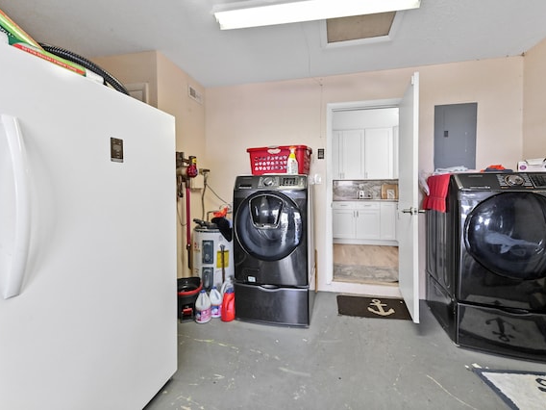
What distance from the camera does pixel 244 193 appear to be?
2.05 metres

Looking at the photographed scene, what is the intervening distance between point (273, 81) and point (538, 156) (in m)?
2.53

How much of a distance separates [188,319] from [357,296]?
1.65m

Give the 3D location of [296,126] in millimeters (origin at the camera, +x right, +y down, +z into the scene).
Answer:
(267, -869, 2741)

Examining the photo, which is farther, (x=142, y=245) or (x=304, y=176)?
(x=304, y=176)

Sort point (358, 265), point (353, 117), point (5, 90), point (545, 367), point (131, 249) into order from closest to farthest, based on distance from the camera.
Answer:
point (5, 90) < point (131, 249) < point (545, 367) < point (358, 265) < point (353, 117)

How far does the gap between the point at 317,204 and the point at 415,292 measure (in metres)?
1.23

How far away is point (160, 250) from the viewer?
1282 millimetres

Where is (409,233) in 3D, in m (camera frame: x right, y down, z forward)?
(1.13, 0.23, 2.00)

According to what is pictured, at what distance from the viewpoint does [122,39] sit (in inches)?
79.5

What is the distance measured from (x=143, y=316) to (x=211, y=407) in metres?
0.59

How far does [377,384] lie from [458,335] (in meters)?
0.75

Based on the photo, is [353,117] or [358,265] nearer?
[358,265]

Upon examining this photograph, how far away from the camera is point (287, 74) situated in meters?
2.60

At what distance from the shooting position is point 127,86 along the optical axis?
219 cm

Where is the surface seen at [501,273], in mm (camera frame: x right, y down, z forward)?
(1484, 446, 1559)

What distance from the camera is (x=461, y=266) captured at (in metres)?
1.62

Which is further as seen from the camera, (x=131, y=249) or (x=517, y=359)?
(x=517, y=359)

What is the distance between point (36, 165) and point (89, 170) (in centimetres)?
17

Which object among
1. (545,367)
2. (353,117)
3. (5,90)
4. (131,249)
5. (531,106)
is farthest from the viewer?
(353,117)

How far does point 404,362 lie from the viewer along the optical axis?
157 cm

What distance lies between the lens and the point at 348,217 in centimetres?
496

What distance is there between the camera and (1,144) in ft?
2.26
